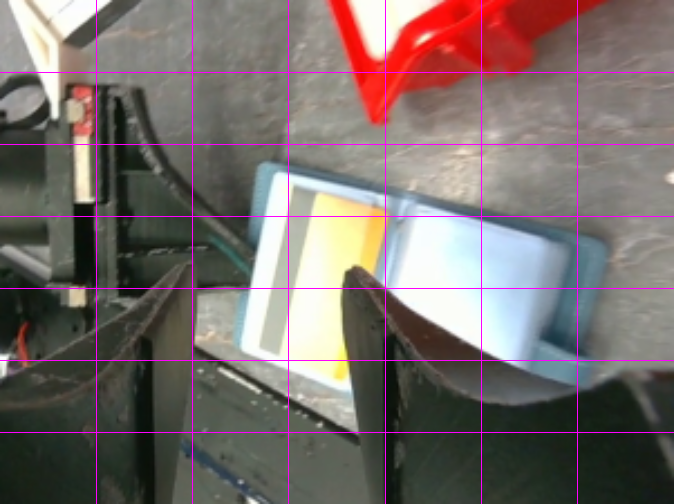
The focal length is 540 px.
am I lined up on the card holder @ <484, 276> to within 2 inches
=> No
